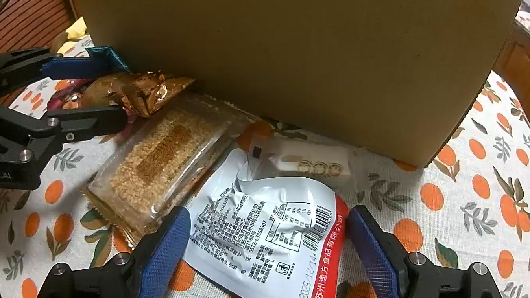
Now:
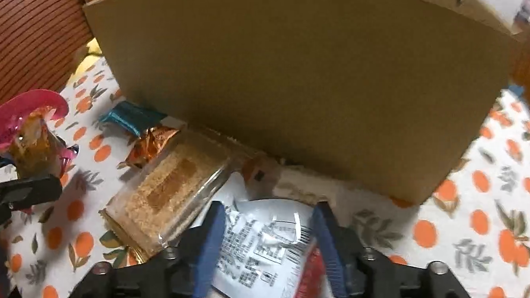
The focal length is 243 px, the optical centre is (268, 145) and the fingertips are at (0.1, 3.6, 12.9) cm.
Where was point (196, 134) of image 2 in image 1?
[189, 99]
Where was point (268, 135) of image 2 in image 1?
[265, 96]
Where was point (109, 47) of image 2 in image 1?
[91, 14]
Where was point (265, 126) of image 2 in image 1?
[264, 85]
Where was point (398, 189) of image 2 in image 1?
[401, 152]
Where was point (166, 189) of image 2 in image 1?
[158, 158]
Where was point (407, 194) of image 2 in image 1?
[411, 158]
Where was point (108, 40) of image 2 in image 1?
[89, 7]
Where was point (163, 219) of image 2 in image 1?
[156, 190]
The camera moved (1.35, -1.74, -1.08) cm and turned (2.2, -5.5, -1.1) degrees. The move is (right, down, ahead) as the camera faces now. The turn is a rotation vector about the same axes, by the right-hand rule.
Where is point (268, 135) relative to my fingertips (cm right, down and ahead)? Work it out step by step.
In image 1: (265, 96)
Lens distortion: small
With the camera's turn undone = (265, 96) rotated by (-2.2, 5.5, 1.1) degrees = (289, 106)
Shift in y = 106 - 135 = -29 px
Pixels from centre = 106 - 145 = -39 px
Depth = (focal length · move down - pixels from centre · move ahead) / shift = (243 · (-1.74) - (-39) · (-1.08)) / (-29) = (-422.82 - 42.12) / (-29) = -464.94 / (-29) = 16.0 cm
Right of the camera = (x - centre x) · depth / focal length = (268 - 268) · 16.0 / 243 = 0.0 cm
Down from the camera = (y - centre y) · depth / focal length = (135 - 145) · 16.0 / 243 = -0.7 cm
Offset = (right, down, depth) - fingertips = (0.0, -0.7, 16.0) - (0.1, 3.6, 12.9) = (-0.1, -4.3, 3.1) cm
Is that point where the fingertips would close? no
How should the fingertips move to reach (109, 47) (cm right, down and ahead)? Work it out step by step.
In image 1: (91, 14)
Lens distortion: too large to triangulate
Estimated depth ≈ 17.4 cm
Right of the camera ≈ -14.5 cm
Down from the camera ≈ -8.9 cm
Offset = (right, down, depth) - fingertips = (-14.5, -8.9, 17.4) - (0.1, 3.6, 12.9) = (-14.6, -12.5, 4.5) cm
Is that point where the fingertips would close? no
